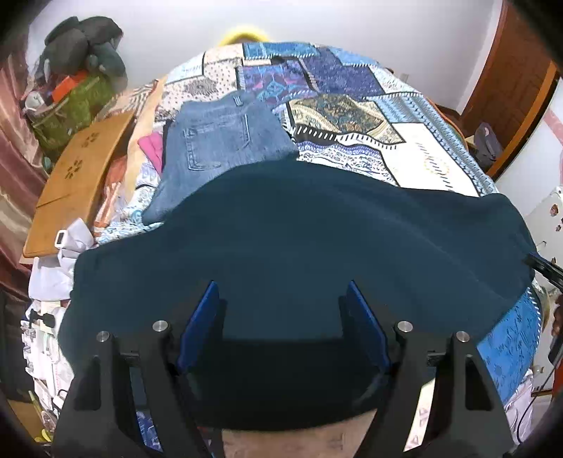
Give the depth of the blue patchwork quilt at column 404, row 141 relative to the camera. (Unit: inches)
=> Around 14.3 inches.
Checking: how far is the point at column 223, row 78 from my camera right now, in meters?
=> Estimated at 0.506 meters.
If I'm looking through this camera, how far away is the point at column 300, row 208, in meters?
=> 0.195 meters from the camera.
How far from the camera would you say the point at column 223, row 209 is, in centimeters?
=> The depth is 20.4 centimeters.
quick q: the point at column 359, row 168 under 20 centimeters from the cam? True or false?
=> false
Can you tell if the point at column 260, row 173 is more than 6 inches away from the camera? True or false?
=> true
